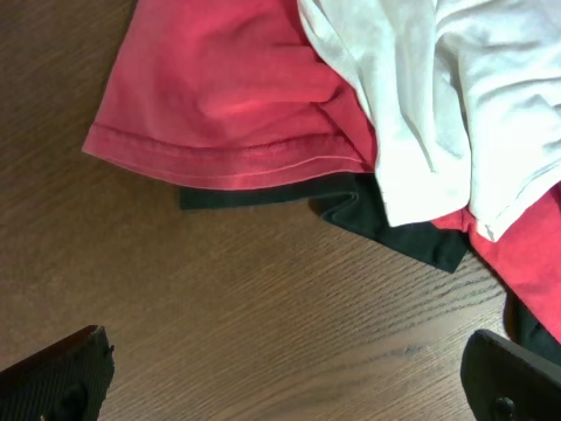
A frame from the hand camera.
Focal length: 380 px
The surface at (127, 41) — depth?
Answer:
198 mm.
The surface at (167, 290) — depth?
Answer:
210 mm.
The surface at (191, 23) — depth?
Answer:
192 mm.
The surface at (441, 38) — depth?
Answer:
175 mm.
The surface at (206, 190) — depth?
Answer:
201 mm.
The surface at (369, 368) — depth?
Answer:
211 mm.
